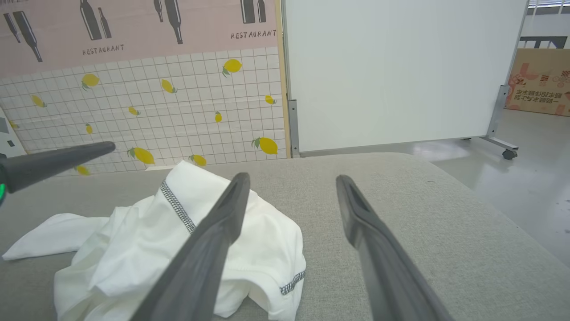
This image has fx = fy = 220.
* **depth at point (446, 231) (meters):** 0.295
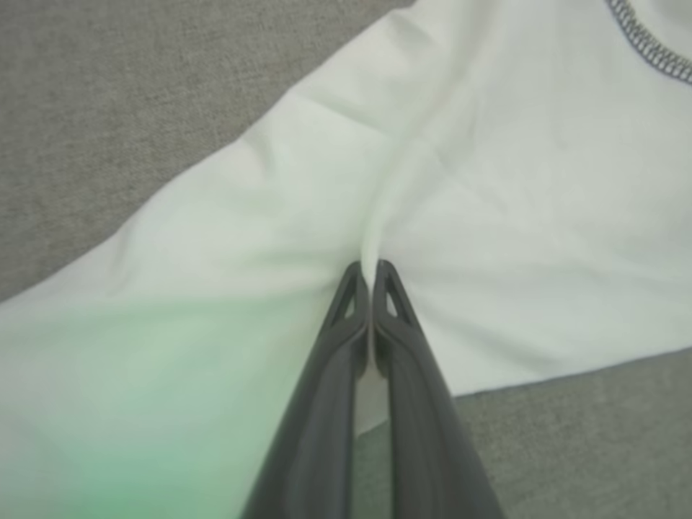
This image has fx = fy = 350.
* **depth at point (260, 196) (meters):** 0.096
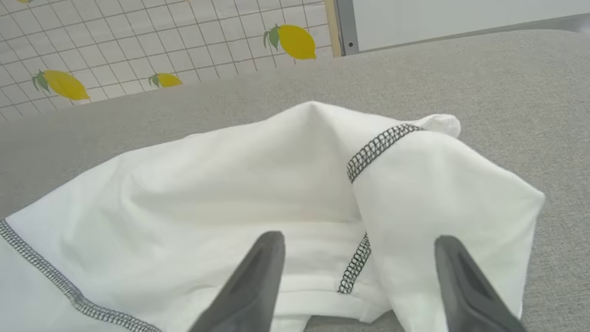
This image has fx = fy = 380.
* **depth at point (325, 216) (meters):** 0.224
